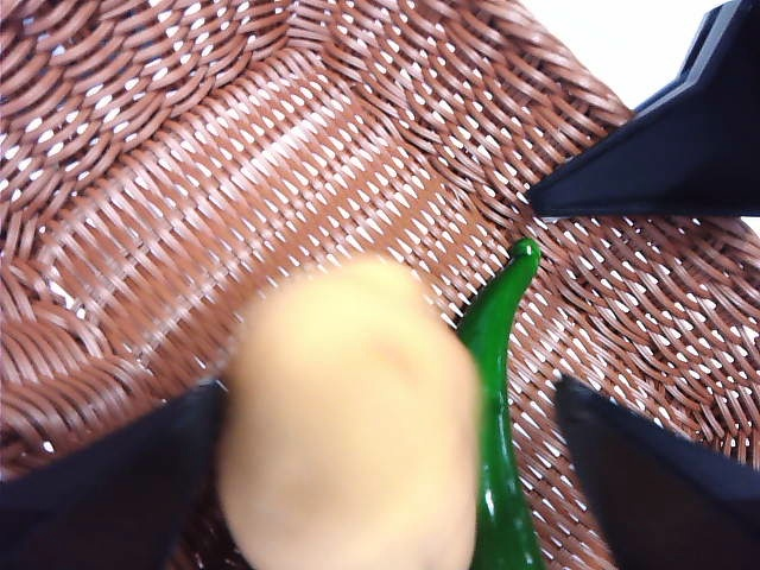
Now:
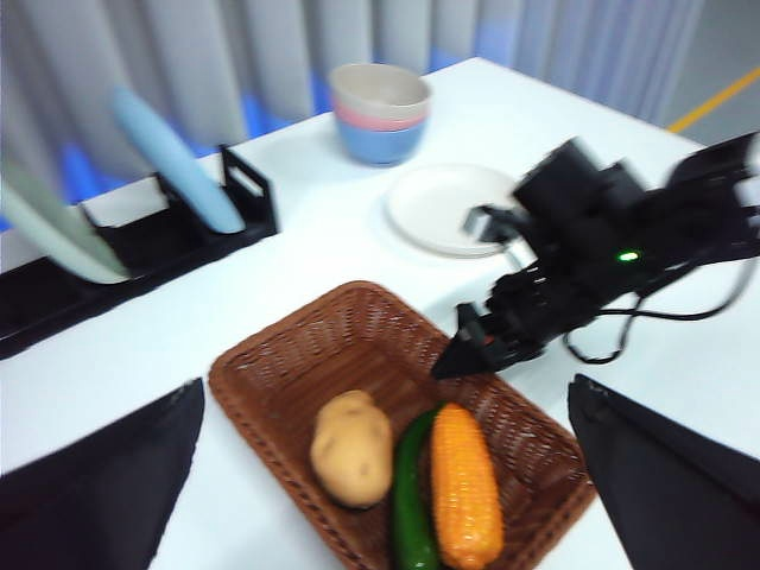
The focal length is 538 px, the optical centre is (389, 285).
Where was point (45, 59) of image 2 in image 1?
out of view
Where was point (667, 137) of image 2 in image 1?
out of view
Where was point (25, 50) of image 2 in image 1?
out of view
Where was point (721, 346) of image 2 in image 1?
out of view
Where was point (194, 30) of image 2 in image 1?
out of view
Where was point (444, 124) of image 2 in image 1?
out of view
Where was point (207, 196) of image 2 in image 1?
out of view
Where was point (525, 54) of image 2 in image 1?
out of view
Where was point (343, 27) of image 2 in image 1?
out of view
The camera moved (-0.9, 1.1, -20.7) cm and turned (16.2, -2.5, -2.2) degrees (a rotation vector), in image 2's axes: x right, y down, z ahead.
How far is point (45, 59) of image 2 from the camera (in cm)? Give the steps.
Match in image 1: out of view, so can't triangulate
Estimated depth ~ 66.5 cm
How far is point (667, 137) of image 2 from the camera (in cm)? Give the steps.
Match in image 1: out of view, so can't triangulate
Estimated depth ~ 97.1 cm
